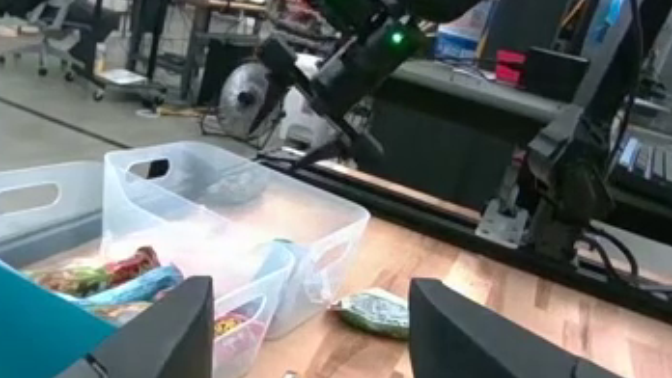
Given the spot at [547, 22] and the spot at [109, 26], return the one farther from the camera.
Between the spot at [109, 26] and the spot at [547, 22], the one that lies farther from the camera is the spot at [109, 26].
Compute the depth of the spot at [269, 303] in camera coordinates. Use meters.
From the lens, the spot at [269, 303] is about 0.44 meters away.
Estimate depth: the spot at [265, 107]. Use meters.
From where the picture was taken, the spot at [265, 107] is about 0.72 meters away.
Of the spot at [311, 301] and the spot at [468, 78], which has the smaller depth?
The nearer to the camera, of the spot at [311, 301] and the spot at [468, 78], is the spot at [311, 301].
